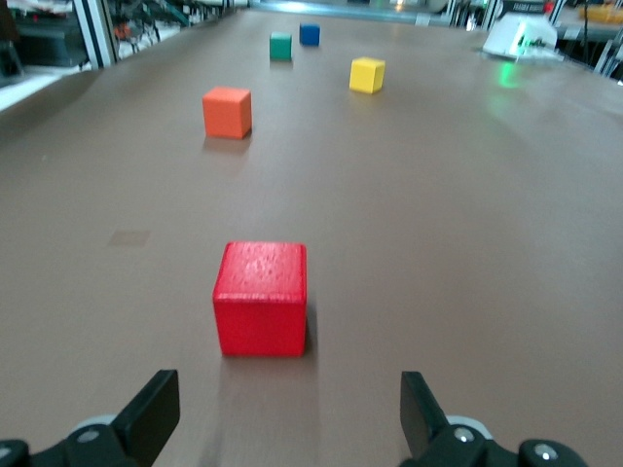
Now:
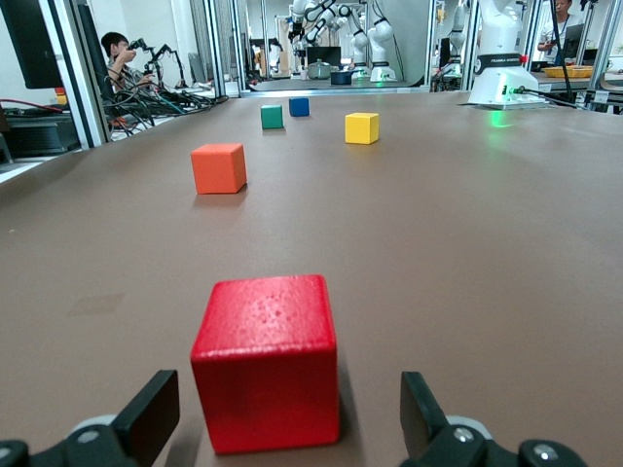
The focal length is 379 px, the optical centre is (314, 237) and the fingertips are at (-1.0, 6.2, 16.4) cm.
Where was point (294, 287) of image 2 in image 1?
[283, 252]
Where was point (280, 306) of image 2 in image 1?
[272, 267]
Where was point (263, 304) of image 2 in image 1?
[260, 263]
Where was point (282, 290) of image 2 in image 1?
[275, 254]
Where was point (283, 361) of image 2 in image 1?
[271, 305]
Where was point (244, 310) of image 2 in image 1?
[247, 267]
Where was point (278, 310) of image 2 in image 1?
[271, 270]
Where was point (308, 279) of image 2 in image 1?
[293, 247]
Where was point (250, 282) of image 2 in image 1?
[252, 244]
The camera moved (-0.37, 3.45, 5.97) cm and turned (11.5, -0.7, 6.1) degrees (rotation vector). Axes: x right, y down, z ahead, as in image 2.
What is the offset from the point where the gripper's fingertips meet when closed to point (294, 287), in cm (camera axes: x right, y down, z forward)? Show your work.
In image 1: (283, 252)
Lens distortion: small
Corrected for the turn = (283, 252) rotated by (-11.5, 0.7, -6.1) degrees = (293, 333)
Shift in y = 333 − 287 = 46 px
Pixels from centre = 333 − 237 = 96 px
Depth = (focal length × move down − pixels from centre × move ahead) / shift = (379 × 3.45 − 96 × 5.97) / 46 = (1307.55 − 573.12) / 46 = 734.43 / 46 = 16.0 cm
Right of the camera = (x − centre x) × depth / focal length = (294 − 314) × 16.0 / 379 = -0.8 cm
Down from the camera = (y − centre y) × depth / focal length = (287 − 237) × 16.0 / 379 = 2.1 cm
From the fingertips = (right, down, depth) − fingertips = (-0.8, 2.1, 16.0) − (-1.0, 6.2, 16.4) = (0.2, -4.1, -0.4) cm
If I closed now, would that point be between the fingertips? no
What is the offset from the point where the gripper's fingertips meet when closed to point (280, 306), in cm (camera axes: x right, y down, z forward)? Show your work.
In image 1: (272, 267)
Lens distortion: small
Corrected for the turn = (272, 267) rotated by (-11.5, 0.7, -6.1) degrees = (283, 350)
Shift in y = 350 − 306 = 44 px
Pixels from centre = 350 − 237 = 113 px
Depth = (focal length × move down − pixels from centre × move ahead) / shift = (379 × 3.45 − 113 × 5.97) / 44 = (1307.55 − 674.61) / 44 = 632.94 / 44 = 14.4 cm
Right of the camera = (x − centre x) × depth / focal length = (280 − 314) × 14.4 / 379 = -1.3 cm
Down from the camera = (y − centre y) × depth / focal length = (306 − 237) × 14.4 / 379 = 2.6 cm
From the fingertips = (right, down, depth) − fingertips = (-1.3, 2.6, 14.4) − (-1.0, 6.2, 16.4) = (-0.3, -3.6, -2.0) cm
If I closed now, would that point be between the fingertips? no
